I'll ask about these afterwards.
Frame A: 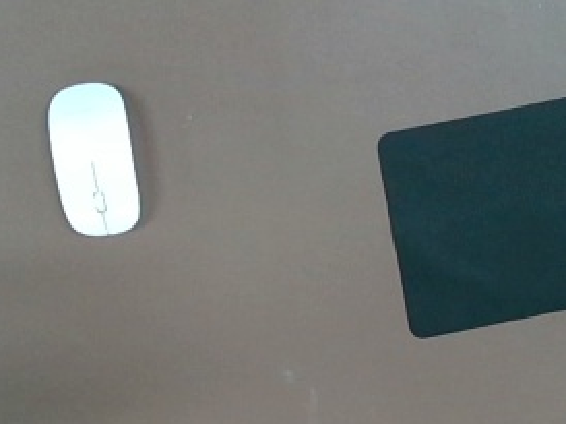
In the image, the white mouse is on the left.
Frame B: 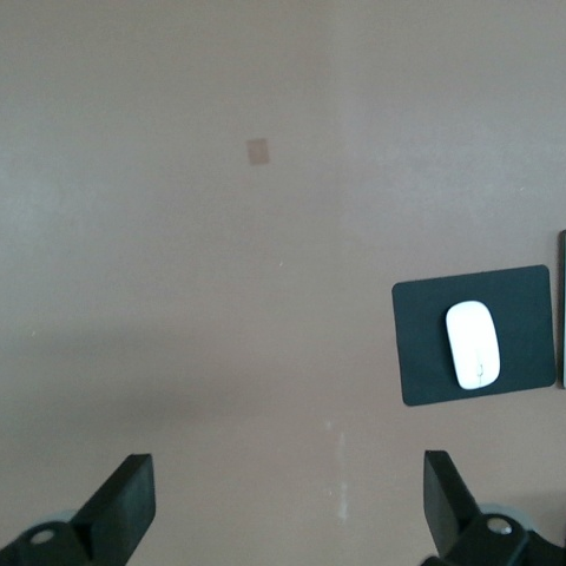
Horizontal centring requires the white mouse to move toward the left.
